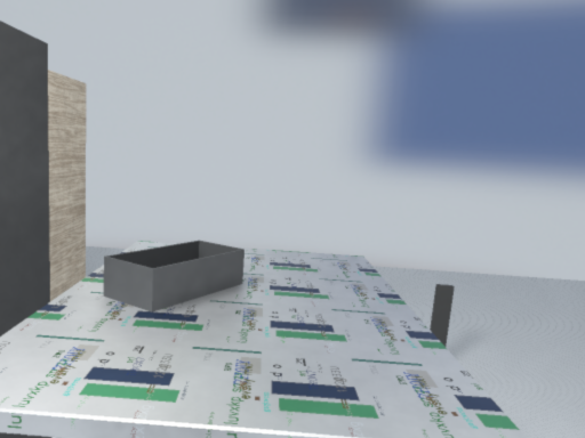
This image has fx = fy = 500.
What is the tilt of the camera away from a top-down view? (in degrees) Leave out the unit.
82

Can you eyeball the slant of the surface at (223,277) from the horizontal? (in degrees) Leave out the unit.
90

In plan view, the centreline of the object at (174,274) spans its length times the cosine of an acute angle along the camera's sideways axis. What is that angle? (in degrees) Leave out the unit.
60

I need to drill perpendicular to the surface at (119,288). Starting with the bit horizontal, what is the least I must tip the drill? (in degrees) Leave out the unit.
0

